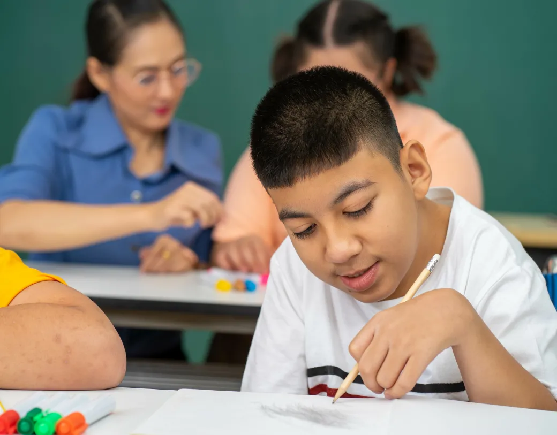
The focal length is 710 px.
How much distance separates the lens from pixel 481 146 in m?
3.28

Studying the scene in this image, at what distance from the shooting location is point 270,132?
0.94m

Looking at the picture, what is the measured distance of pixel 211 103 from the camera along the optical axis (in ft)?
11.3

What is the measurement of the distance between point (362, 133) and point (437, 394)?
37 cm

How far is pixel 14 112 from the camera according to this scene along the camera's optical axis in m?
3.58

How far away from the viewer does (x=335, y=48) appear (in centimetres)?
201

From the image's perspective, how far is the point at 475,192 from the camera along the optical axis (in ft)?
6.64

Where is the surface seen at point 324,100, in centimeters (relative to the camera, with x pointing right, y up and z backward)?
(6, 15, -93)

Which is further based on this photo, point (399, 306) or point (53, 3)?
point (53, 3)

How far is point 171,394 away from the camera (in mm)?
823

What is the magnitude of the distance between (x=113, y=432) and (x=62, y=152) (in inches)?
61.0

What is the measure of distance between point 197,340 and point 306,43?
1.77m

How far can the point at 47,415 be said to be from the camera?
708 millimetres

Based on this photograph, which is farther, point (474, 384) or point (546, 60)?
point (546, 60)

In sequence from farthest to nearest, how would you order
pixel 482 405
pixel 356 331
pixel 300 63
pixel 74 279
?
pixel 300 63
pixel 74 279
pixel 356 331
pixel 482 405

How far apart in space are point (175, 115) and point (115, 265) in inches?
57.0

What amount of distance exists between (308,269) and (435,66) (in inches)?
56.7

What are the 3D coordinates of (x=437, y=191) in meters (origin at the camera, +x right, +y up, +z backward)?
(0.25, 0.04, -1.14)

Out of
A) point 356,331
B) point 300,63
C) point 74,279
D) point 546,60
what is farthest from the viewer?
point 546,60

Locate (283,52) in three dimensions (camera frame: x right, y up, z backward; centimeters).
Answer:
(2, 53, -228)

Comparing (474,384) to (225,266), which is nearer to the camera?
(474,384)

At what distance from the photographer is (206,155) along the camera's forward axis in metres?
2.27

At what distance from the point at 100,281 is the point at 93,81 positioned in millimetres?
785
